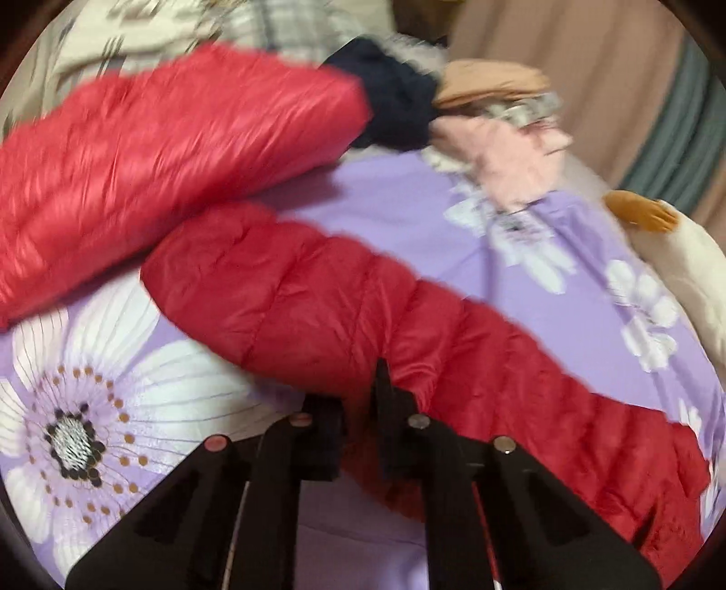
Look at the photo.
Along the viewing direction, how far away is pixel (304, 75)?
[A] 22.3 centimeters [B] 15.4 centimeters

B

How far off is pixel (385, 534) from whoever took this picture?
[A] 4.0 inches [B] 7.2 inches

A

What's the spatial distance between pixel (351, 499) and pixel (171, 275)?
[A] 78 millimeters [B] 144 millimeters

B

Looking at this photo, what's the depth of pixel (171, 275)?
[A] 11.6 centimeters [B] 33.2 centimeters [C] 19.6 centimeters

A

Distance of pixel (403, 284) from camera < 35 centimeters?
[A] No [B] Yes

B

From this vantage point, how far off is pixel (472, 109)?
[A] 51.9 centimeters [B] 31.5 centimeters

B

